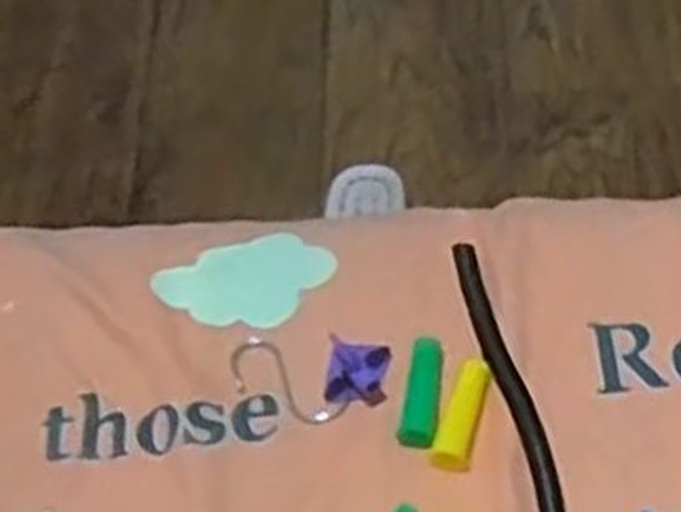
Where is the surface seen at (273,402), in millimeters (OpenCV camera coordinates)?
(-34, 76, 656)

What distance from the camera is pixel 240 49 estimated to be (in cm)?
144.7

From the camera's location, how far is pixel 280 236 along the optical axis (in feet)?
2.370

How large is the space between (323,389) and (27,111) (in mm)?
900

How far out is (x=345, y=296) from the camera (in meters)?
0.685

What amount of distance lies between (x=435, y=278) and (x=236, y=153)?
705mm

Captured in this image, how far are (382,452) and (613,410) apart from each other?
0.118 metres

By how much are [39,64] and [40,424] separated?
895 millimetres

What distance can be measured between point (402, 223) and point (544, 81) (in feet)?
2.337

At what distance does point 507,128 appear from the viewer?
1.343m

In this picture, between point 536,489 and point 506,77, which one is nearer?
point 536,489

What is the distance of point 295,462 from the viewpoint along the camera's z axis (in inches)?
24.95

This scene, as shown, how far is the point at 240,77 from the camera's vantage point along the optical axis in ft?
4.678

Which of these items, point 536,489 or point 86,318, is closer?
point 536,489

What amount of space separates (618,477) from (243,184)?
2.555ft

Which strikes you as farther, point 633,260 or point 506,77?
point 506,77

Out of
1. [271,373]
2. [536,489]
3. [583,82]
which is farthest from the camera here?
[583,82]

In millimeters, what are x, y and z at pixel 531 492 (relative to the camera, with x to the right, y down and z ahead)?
(92, 114, 600)

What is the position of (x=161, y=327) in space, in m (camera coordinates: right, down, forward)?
(-0.095, 0.038, 0.686)

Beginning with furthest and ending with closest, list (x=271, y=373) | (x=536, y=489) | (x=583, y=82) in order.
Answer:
1. (x=583, y=82)
2. (x=271, y=373)
3. (x=536, y=489)

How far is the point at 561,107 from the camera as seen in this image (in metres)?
1.352

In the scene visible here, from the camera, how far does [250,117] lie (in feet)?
4.544

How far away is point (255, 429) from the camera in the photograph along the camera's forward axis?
0.647 meters
